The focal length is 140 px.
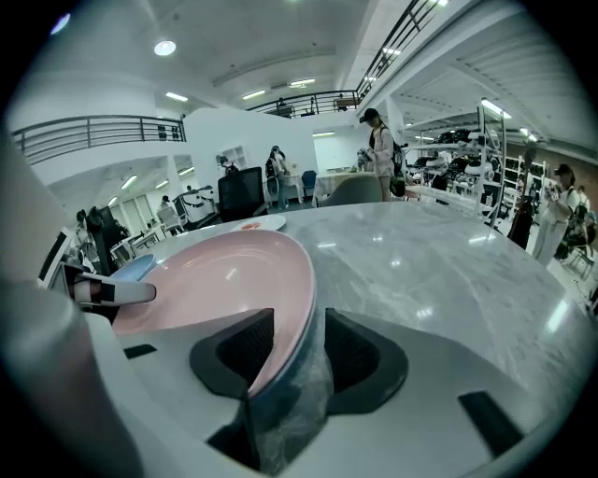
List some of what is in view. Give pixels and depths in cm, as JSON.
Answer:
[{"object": "pink plate", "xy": [215, 280], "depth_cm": 15.1}]

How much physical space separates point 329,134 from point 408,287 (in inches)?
247.00

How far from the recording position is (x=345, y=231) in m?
0.256

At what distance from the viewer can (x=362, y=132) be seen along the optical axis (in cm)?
451.3

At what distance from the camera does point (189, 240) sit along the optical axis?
393mm

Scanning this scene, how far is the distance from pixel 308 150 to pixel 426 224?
12.713ft

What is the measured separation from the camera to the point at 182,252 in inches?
6.27

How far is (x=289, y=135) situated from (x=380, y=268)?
4071mm

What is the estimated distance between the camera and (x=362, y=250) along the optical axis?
19.7cm

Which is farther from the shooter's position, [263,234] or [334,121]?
[334,121]

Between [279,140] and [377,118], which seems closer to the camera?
[377,118]

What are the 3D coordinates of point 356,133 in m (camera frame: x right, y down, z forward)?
(2.231, -4.242, 4.573)

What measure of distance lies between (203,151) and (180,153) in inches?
28.90

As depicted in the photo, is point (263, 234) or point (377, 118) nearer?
point (263, 234)

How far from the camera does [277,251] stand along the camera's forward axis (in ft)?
0.511

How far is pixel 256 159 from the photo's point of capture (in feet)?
10.979

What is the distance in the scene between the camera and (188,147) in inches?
124.68

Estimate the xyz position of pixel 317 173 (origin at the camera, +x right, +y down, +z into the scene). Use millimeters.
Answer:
(464, -1830, 3563)
